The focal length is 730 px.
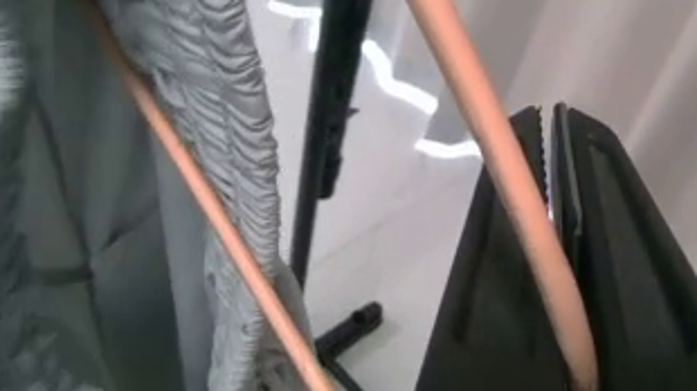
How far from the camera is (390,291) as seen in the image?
1.354m

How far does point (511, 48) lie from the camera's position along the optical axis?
1.362m

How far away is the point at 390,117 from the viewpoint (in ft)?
5.354

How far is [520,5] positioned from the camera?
1.290 m

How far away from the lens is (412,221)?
57.35 inches

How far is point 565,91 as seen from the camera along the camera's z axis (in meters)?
1.320

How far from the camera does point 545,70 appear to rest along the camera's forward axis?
133.6 centimetres
